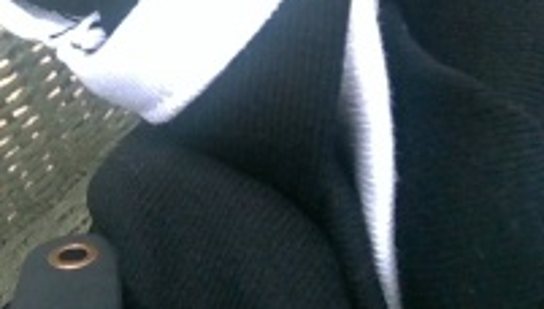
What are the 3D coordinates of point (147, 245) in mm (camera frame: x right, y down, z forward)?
(-15, 11, 70)

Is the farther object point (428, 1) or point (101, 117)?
point (101, 117)

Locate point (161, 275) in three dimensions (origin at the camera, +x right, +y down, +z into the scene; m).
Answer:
(-0.013, 0.014, 0.068)

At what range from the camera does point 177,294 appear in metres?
0.067

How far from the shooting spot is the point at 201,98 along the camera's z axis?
0.069 metres

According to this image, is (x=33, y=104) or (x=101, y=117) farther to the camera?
(x=101, y=117)

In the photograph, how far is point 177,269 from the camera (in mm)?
68

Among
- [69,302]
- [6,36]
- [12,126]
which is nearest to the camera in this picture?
[69,302]

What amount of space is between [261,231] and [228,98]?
16 millimetres

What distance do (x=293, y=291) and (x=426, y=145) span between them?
0.076 ft

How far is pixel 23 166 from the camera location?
249mm

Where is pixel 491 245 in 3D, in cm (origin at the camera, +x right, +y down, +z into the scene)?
(2.4, 1.0, 6.8)

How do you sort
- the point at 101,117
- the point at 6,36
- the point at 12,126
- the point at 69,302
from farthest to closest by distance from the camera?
1. the point at 101,117
2. the point at 12,126
3. the point at 6,36
4. the point at 69,302

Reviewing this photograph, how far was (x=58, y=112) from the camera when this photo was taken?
0.809ft

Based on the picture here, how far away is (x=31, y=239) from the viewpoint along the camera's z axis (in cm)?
27.7

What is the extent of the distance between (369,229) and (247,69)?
2.4cm

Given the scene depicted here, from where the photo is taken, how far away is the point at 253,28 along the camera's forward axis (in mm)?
65

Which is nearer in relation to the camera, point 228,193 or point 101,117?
point 228,193

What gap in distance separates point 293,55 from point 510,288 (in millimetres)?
35

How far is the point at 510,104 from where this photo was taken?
0.068 m

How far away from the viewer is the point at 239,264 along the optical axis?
0.218ft
